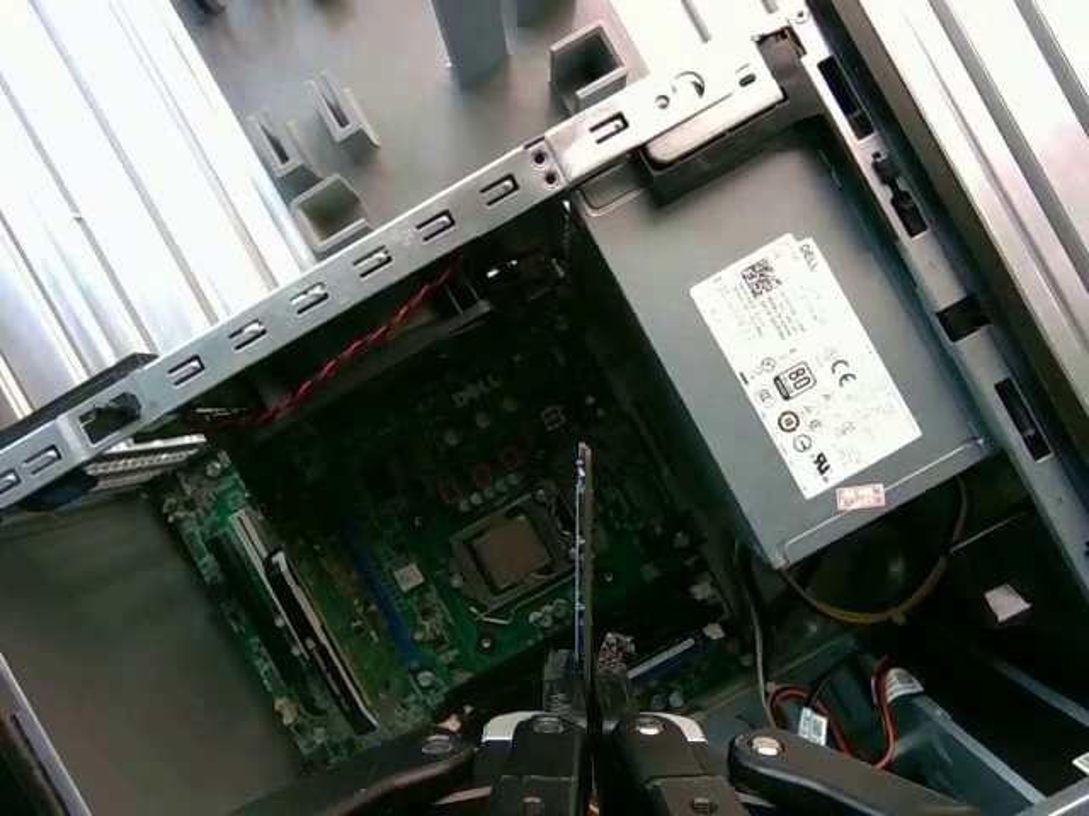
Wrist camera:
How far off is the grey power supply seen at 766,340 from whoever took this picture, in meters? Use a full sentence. The grey power supply seen at 766,340 sits 0.214 m from the camera.
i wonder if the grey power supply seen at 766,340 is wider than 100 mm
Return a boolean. False
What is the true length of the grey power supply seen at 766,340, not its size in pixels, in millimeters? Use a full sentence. Tip to tip, the grey power supply seen at 766,340 measures about 119 mm.
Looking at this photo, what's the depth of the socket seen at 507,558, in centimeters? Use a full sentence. The z-distance from the camera to the socket seen at 507,558 is 35.5 cm.
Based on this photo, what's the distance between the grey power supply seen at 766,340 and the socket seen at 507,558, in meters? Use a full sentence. distance from the grey power supply seen at 766,340 to the socket seen at 507,558 is roughly 0.194 m
